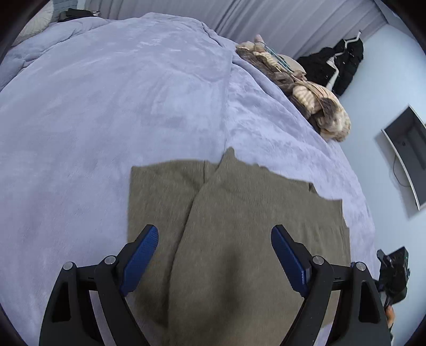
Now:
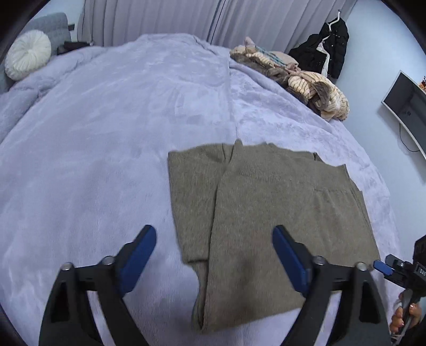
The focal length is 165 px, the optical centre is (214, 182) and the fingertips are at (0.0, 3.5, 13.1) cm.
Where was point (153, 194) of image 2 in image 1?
[105, 227]
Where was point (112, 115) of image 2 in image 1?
[73, 106]
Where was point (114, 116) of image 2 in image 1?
[74, 109]
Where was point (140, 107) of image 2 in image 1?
[109, 100]
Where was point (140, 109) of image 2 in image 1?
[109, 102]
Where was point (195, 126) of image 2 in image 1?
[173, 131]
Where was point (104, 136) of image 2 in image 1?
[56, 136]
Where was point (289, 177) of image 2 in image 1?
[277, 207]
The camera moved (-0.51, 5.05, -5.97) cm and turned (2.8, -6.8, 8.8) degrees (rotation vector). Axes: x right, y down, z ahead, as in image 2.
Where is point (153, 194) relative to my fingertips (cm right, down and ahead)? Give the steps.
In image 1: (105, 227)
Lens distortion: too large to triangulate
Depth by eye ≈ 19.6 cm
Right of the camera ≈ -7.7 cm
Down from the camera ≈ 1.5 cm
From the fingertips = (right, down, depth) - fingertips = (-7.7, 1.5, 19.6) - (0.0, 3.5, 13.1) = (-7.7, -2.0, 6.5) cm
Would closing now pinch that exact spot? no
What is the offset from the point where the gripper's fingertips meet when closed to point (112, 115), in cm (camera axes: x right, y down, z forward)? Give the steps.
In image 1: (73, 106)
Lens distortion: noticeable, but triangulation still works here
Without the rotation = (73, 106) rotated by (-2.8, 6.8, -8.8) degrees = (98, 140)
Disparity in y = 140 - 115 = 25 px
Pixels from centre = 140 - 182 = -42 px
Depth = (focal length * move down - pixels from centre * move ahead) / disparity = (165 * 5.05 - (-42) * (-5.97)) / 25 = (833.25 - 250.74) / 25 = 582.51 / 25 = 23.3 cm
Right of the camera ≈ -18.0 cm
Down from the camera ≈ -11.8 cm
From the fingertips = (right, down, depth) - fingertips = (-18.0, -11.8, 23.3) - (0.0, 3.5, 13.1) = (-18.0, -15.3, 10.2) cm
Would closing now pinch that exact spot? no
